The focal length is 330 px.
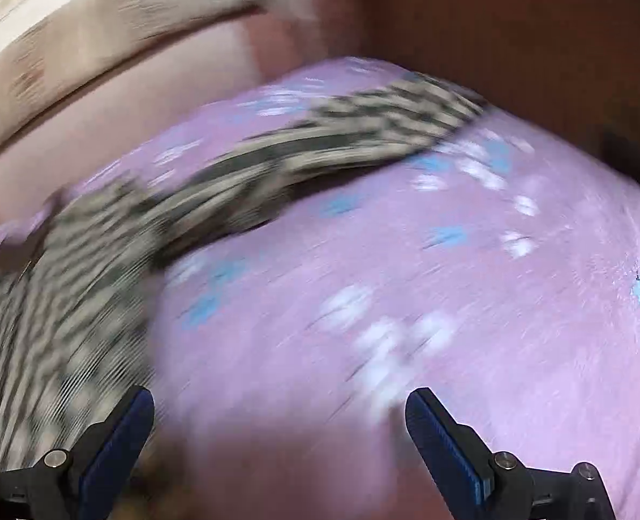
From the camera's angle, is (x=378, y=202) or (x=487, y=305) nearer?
(x=487, y=305)

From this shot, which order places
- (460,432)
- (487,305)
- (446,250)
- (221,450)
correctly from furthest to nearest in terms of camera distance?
(446,250) > (487,305) > (221,450) > (460,432)

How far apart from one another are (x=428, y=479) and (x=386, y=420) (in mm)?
33

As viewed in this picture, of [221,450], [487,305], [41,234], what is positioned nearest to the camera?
[221,450]

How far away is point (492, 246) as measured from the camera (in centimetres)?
18.5

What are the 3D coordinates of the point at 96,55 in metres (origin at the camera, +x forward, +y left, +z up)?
(0.410, 0.380, 0.387)

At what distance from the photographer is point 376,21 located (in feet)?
1.77

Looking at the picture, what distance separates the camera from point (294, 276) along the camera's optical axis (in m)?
0.20

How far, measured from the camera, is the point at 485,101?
358 mm

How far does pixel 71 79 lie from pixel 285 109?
0.42 m

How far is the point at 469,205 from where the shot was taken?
8.50 inches

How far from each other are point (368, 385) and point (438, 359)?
36 millimetres

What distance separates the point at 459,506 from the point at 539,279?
0.14m

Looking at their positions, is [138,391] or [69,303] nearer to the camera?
[138,391]

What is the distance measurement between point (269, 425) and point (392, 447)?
5.8 centimetres

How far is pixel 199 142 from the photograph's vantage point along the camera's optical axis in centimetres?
40.1

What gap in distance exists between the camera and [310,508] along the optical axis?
0.357ft

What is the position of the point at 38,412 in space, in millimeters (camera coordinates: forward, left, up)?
(137, 178, -93)

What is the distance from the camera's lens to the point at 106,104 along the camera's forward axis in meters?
0.47

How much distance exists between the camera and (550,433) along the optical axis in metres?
0.10

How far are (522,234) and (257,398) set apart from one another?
0.19 metres

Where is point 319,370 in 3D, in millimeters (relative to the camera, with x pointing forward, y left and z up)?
(154, 0, -53)

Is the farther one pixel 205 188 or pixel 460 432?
pixel 205 188
